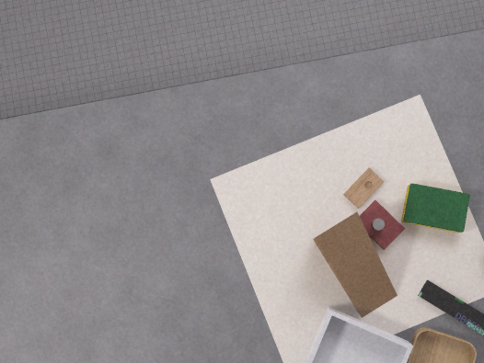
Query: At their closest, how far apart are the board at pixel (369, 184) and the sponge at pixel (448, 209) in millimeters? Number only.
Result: 41
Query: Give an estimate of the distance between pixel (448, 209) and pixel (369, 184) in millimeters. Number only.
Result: 137
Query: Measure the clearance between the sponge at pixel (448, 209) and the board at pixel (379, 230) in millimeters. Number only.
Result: 6
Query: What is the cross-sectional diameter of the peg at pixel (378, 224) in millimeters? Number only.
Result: 19
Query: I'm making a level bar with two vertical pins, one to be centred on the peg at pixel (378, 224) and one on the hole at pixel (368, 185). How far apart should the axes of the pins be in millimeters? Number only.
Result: 69
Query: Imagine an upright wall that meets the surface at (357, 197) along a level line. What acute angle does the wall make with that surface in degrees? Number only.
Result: 89
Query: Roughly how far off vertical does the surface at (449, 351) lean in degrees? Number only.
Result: 90
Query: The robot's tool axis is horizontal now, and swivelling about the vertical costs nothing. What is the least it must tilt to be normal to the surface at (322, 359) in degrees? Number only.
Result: 90
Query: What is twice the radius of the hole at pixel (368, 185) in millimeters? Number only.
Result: 13
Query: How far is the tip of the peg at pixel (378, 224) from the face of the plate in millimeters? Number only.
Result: 22
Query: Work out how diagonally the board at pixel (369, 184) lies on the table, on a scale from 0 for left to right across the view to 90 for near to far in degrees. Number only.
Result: 46
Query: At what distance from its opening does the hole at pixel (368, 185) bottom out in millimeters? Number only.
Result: 6
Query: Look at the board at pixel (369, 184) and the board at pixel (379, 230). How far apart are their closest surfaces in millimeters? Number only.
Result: 9
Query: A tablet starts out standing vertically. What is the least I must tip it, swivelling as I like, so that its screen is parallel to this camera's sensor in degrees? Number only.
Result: 81
